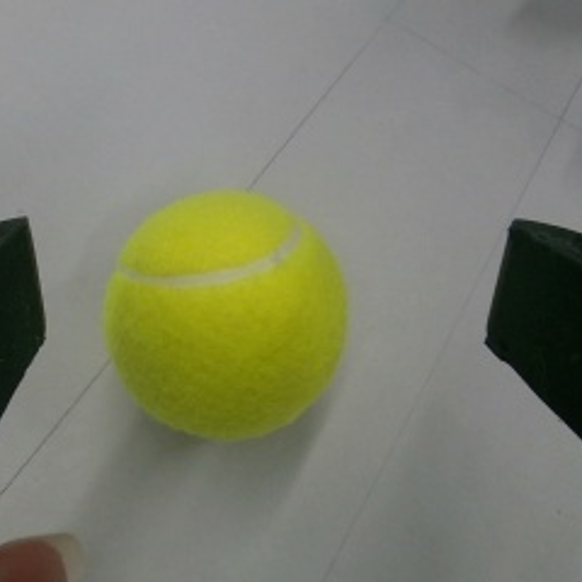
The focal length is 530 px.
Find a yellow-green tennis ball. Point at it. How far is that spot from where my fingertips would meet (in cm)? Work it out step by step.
Where the fingertips would meet: pixel (256, 268), depth: about 10.8 cm
Yellow-green tennis ball: pixel (226, 294), depth: about 11.7 cm
Forward = object depth - fingertip depth = 11.7 - 10.8 = 0.9 cm
Right of the fingertips: about -0.6 cm
Down from the fingertips: about 0.5 cm
Distance = sqrt(forward^2 + right^2 + down^2) = sqrt(0.9^2 + (-0.6)^2 + 0.5^2) = 1.2 cm
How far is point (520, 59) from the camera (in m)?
0.25
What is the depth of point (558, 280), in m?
0.08
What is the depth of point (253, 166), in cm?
20.8
